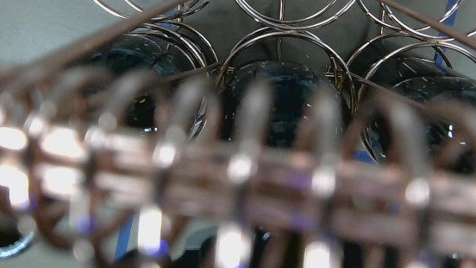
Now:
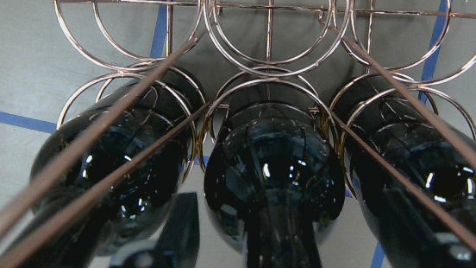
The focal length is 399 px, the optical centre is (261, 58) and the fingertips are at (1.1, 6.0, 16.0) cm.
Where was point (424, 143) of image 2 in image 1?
[444, 93]
